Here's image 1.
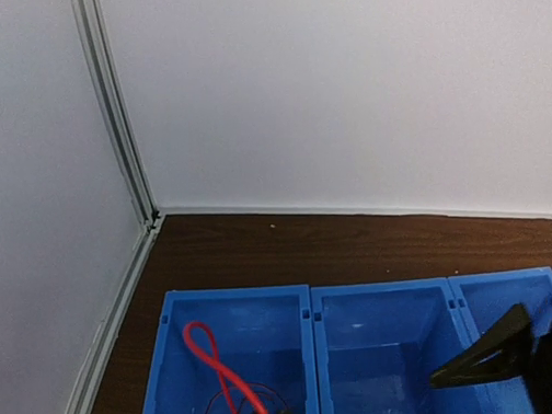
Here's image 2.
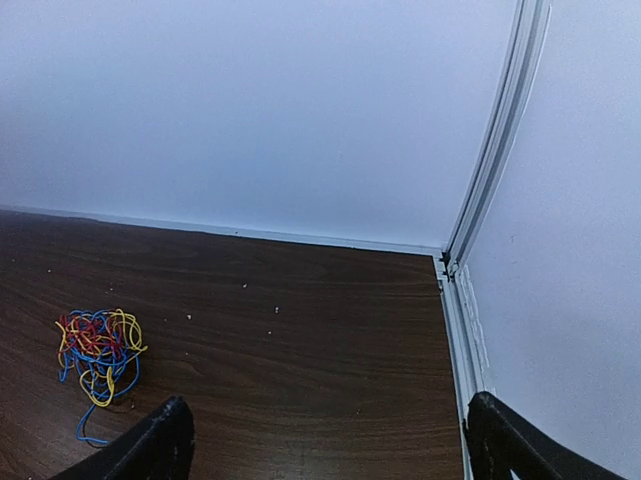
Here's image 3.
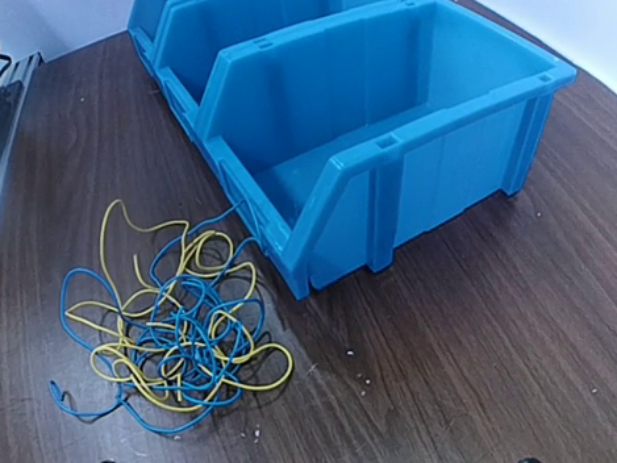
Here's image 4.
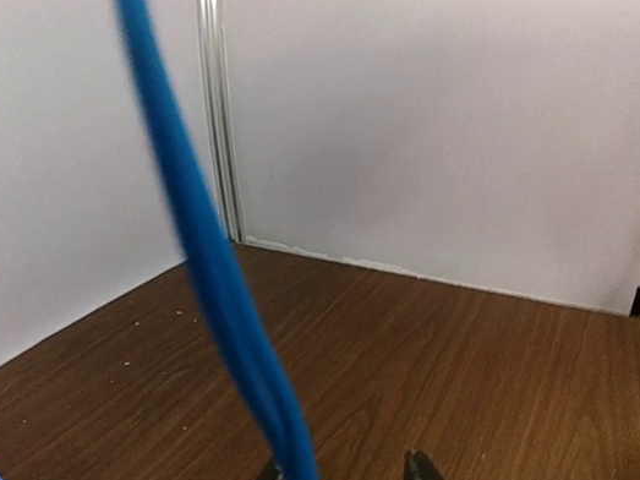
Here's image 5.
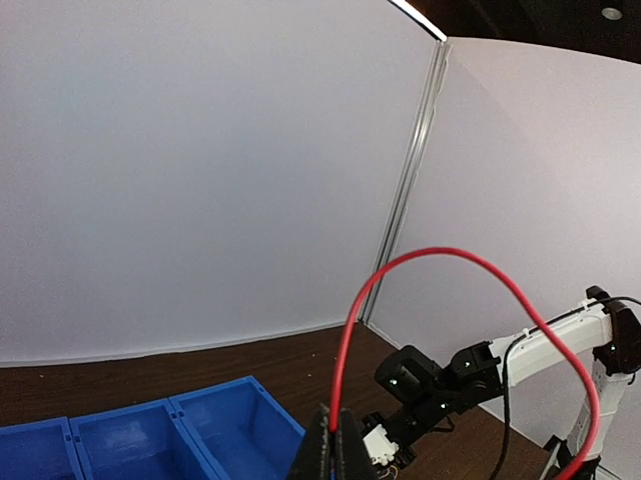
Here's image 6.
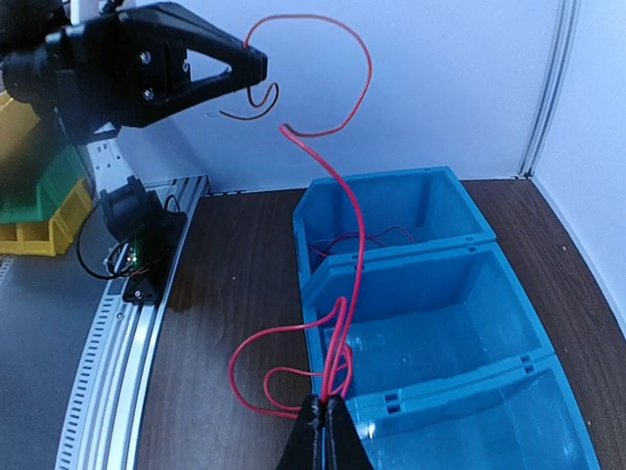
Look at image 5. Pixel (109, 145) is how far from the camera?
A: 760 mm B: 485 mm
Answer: B: 485 mm
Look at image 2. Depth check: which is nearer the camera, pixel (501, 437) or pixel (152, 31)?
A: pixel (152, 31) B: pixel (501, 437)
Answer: B: pixel (501, 437)
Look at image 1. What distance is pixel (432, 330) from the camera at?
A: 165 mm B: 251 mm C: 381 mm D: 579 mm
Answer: C: 381 mm
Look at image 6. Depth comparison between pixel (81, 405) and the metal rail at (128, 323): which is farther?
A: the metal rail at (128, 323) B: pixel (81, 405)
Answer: A: the metal rail at (128, 323)
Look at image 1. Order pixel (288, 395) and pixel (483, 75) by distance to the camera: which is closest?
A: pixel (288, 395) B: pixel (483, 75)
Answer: A: pixel (288, 395)
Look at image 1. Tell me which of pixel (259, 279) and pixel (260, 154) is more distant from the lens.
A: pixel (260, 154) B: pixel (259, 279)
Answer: A: pixel (260, 154)
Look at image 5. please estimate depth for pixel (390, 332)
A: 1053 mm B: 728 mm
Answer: A: 1053 mm
